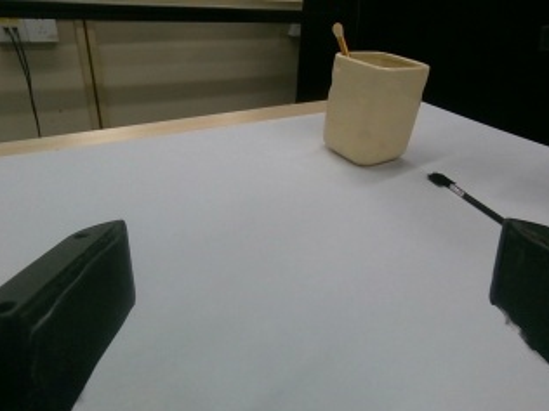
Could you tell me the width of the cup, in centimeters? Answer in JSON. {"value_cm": 10.0}
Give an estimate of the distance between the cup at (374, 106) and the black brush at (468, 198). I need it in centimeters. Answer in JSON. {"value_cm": 13.5}
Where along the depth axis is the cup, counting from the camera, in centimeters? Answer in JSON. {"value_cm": 38.9}
